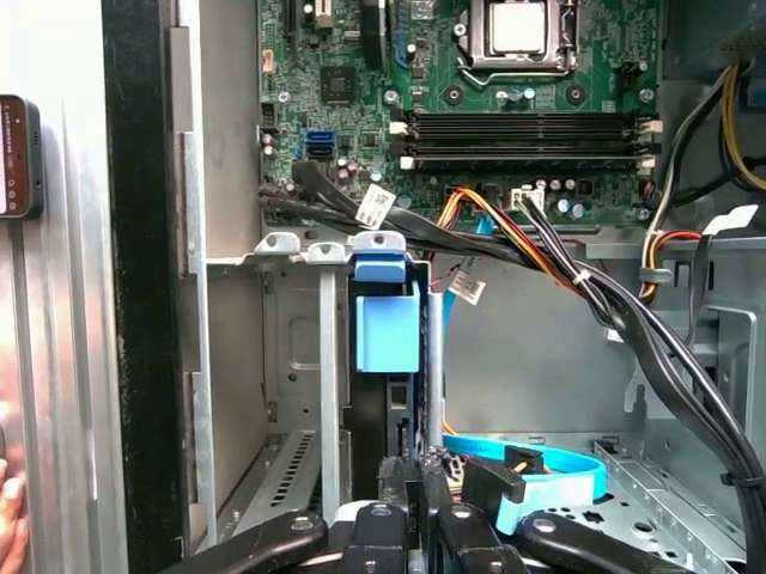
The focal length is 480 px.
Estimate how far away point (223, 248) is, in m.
0.231
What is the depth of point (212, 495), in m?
0.156
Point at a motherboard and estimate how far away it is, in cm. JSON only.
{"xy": [511, 101], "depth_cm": 28.6}
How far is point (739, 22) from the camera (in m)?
0.234
